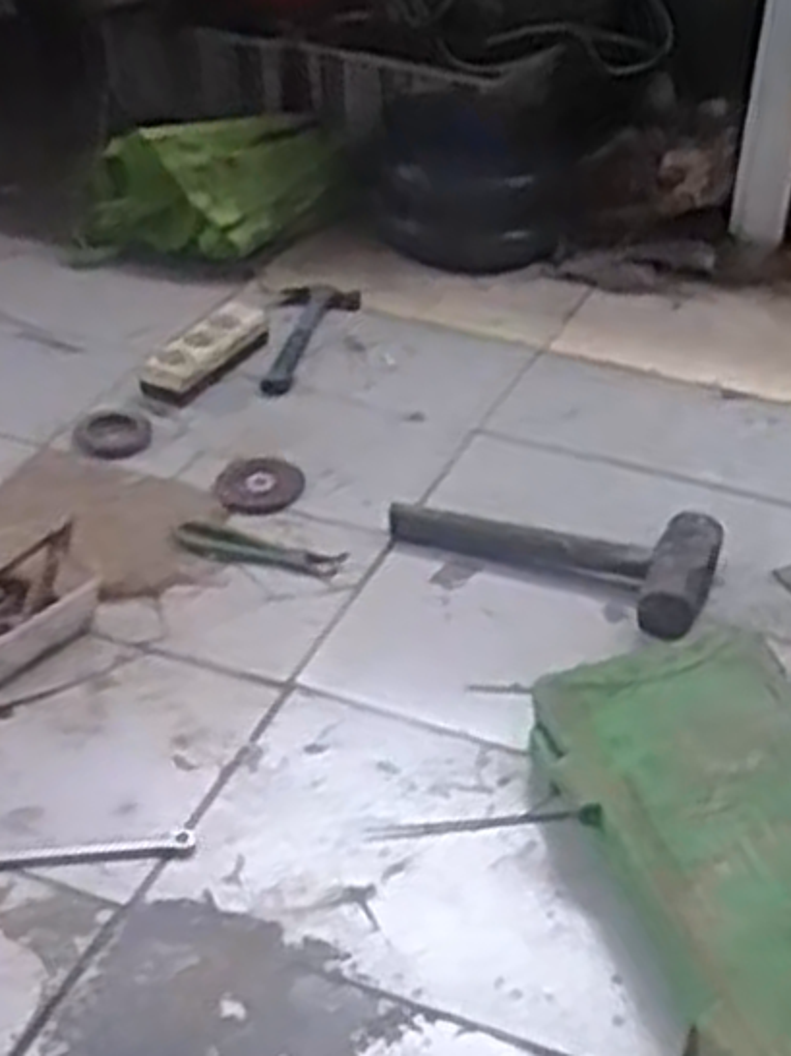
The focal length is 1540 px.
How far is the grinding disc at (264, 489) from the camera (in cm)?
161.4
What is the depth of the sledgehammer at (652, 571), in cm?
148.7
